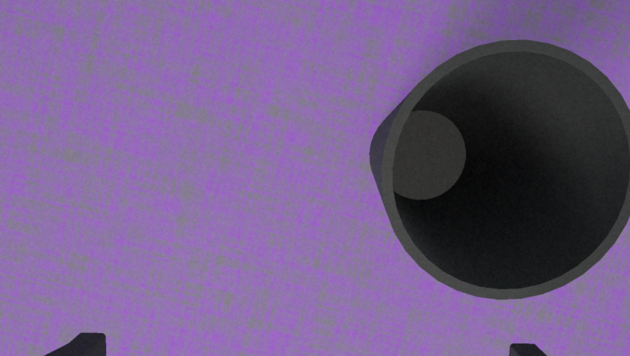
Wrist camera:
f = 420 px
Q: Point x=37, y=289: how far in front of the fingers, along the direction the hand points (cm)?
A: 10.5 cm.
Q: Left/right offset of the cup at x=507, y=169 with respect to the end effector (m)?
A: Right by 0.079 m.
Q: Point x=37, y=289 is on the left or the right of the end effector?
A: Left.
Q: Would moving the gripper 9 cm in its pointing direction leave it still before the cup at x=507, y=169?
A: No.
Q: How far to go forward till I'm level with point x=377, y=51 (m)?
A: 0.108 m.
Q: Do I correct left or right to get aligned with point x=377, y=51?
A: Right.
